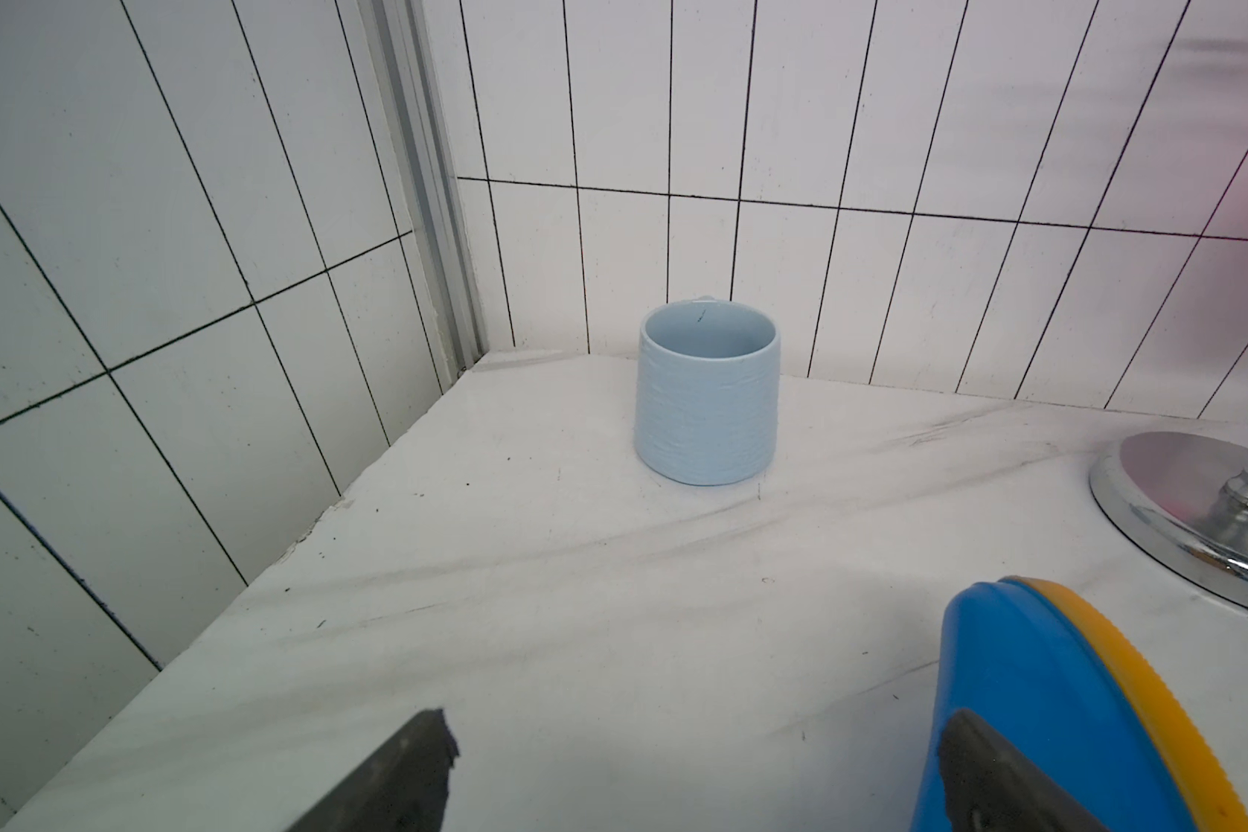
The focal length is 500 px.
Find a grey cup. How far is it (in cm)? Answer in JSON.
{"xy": [720, 435], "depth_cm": 32.0}
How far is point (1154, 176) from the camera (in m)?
0.360
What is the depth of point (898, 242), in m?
0.408
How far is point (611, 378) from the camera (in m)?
0.417
